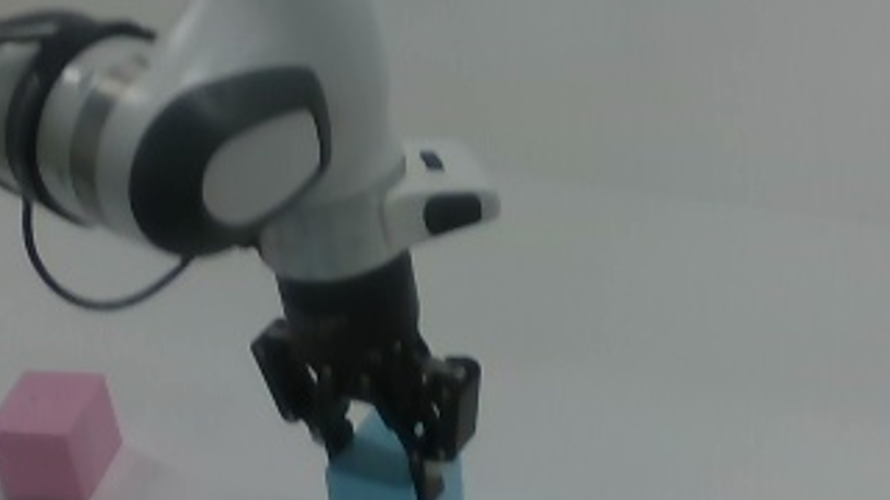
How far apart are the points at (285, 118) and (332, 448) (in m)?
0.278
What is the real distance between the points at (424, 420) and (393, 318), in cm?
8.8
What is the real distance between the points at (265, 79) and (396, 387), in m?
0.226
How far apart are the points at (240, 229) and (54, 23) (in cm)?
14.8
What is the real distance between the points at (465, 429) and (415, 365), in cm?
5.6
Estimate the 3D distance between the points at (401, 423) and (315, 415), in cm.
6.4
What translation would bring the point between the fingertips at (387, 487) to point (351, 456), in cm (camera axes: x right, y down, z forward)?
-2.2, -1.7, 1.0
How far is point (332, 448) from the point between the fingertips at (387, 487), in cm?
4.2
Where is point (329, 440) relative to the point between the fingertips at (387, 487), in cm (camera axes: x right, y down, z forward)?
-3.4, -2.9, -1.0
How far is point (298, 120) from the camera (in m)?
0.787
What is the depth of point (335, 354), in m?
0.904
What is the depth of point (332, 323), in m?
0.893
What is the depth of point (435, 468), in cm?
96.2
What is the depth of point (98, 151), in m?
0.765
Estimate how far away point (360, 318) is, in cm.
89.2
